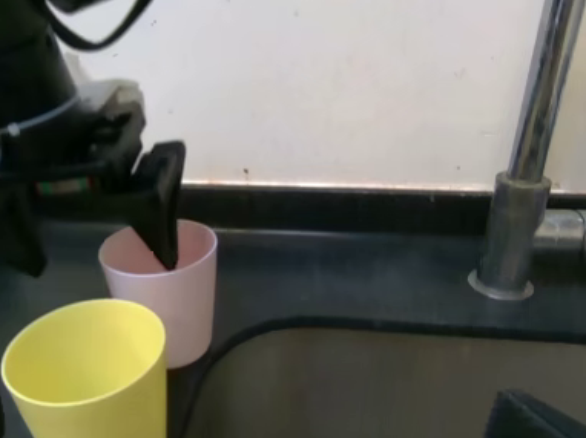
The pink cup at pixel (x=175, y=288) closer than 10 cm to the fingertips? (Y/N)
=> N
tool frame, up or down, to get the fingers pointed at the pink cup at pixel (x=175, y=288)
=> down
